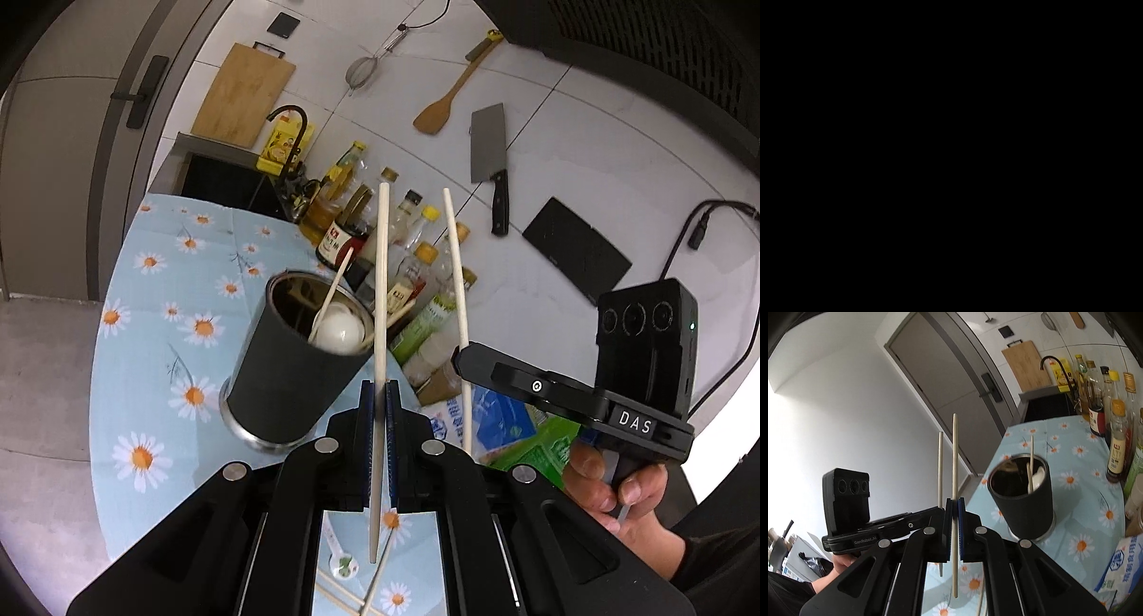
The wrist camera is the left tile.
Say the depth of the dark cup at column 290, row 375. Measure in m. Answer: 0.216 m
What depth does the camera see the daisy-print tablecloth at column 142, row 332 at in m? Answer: 0.272 m
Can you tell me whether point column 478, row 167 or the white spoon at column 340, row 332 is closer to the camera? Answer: the white spoon at column 340, row 332
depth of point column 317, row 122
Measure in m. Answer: 0.953 m
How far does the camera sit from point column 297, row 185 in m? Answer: 0.890 m
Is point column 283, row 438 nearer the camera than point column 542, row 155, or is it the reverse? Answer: point column 283, row 438
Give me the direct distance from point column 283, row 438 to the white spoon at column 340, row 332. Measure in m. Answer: 0.128 m
